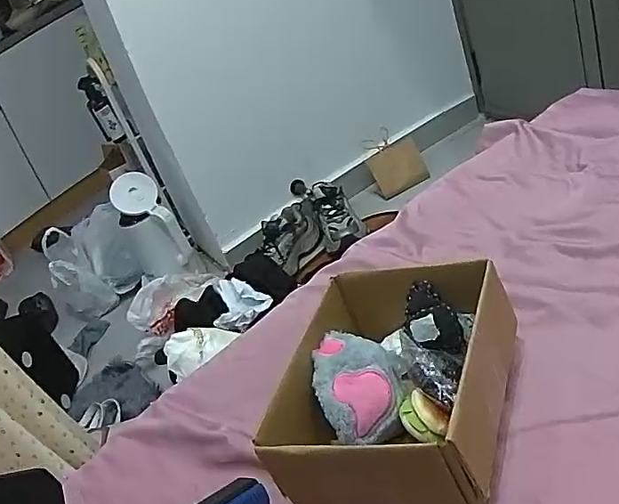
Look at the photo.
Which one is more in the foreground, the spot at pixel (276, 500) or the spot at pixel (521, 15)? The nearer one is the spot at pixel (276, 500).
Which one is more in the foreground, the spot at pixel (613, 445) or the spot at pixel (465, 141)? The nearer one is the spot at pixel (613, 445).
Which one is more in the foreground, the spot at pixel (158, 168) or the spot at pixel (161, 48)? The nearer one is the spot at pixel (161, 48).
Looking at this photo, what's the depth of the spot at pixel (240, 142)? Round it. Close to 5 feet.
